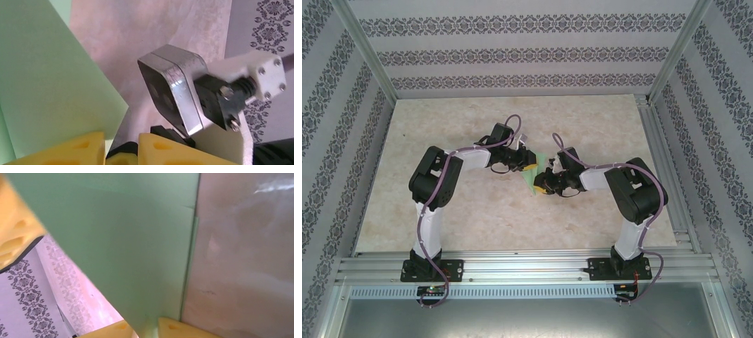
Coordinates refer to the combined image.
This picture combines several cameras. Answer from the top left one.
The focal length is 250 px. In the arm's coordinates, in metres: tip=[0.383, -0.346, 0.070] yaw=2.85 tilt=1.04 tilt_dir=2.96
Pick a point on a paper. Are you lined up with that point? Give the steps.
Paper: pixel (15, 56)
Where the gripper would land, going straight down: (28, 105)
Gap right in the image: about -0.015 m
Gap up in the image: about 0.033 m
Image right, in the arm's axes = (cos(yaw), sin(yaw)) = (cos(2.85), sin(2.85)) = (-0.958, 0.287)
Image up, in the arm's axes = (-sin(yaw), cos(yaw)) = (-0.287, -0.958)
Move = gap right * image right + gap up * image up = -0.015 * (-0.958, 0.287) + 0.033 * (-0.287, -0.958) = (0.005, -0.036) m
Target = tip + move = (0.383, -0.346) + (0.005, -0.036) = (0.388, -0.382) m
Distance to move = sqrt(0.005^2 + (-0.036)^2) = 0.036 m
Lined up (within 0.02 m)? 0.036 >= 0.02, so no
